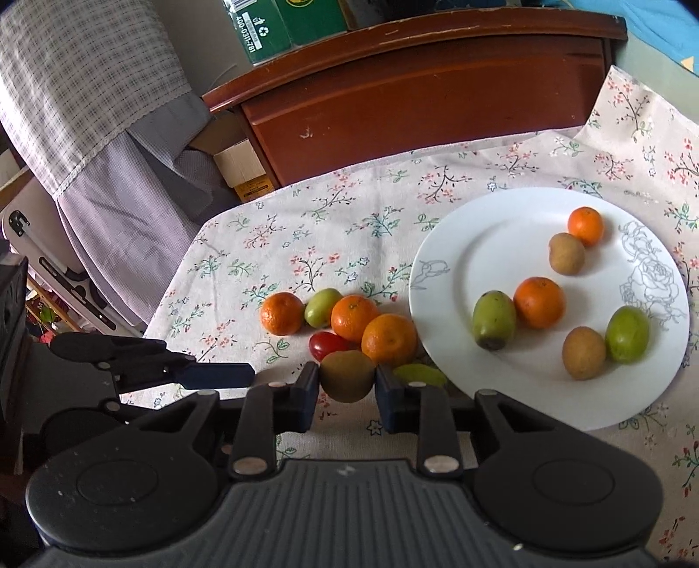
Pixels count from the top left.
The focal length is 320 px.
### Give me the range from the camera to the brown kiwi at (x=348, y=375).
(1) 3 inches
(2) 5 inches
(2) 5 inches

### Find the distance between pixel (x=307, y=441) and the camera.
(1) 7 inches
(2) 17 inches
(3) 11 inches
(1) 7 inches

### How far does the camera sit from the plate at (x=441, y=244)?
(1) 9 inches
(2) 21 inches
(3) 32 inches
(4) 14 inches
(1) 9 inches

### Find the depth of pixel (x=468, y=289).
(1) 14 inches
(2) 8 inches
(2) 8 inches

